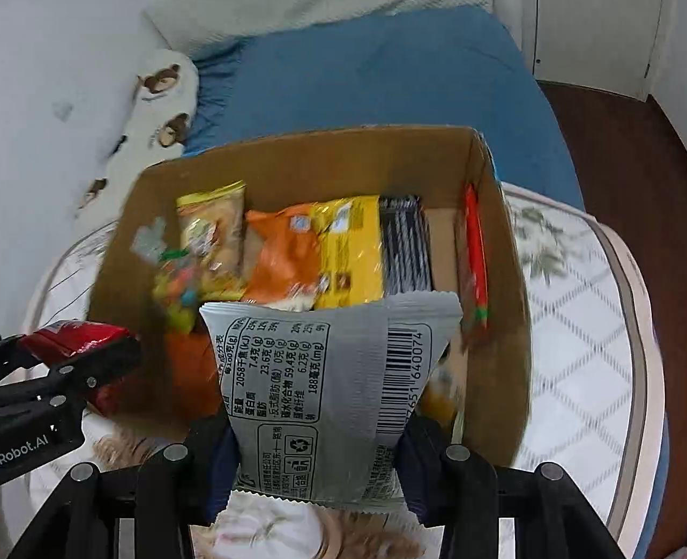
Prompt: Where along the depth axis is the surface at (531, 469), counting from the camera? Answer in a sentence.
Response: The camera sees the surface at (531, 469) at a depth of 20.5 cm.

Prompt: Which of the surface at (129, 61) and the surface at (80, 85) is the camera farther from? Answer in a sentence.
Response: Of the surface at (129, 61) and the surface at (80, 85), the one with the larger depth is the surface at (129, 61).

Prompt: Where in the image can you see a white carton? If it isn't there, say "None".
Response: None

